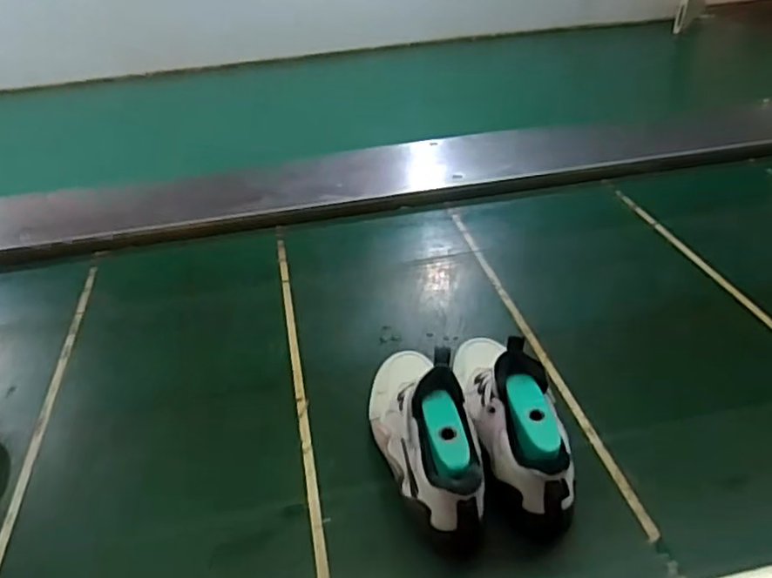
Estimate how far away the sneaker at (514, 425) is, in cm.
67.0
